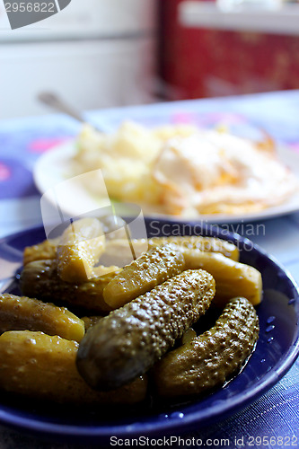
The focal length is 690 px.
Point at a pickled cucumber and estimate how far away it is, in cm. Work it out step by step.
Position in the image: (143, 330)
Opposite edges: (83, 377), (211, 277)
Size in the image = √((211 − 83)² + (377 − 277)²) = 162 px
Physical size ≈ 7.3 cm
Depth = focal length × physical size / size in the image = 690 × 7.3 / 162 = 31.1 cm
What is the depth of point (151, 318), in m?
0.315
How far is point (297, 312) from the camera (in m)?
0.362
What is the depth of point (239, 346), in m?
0.335
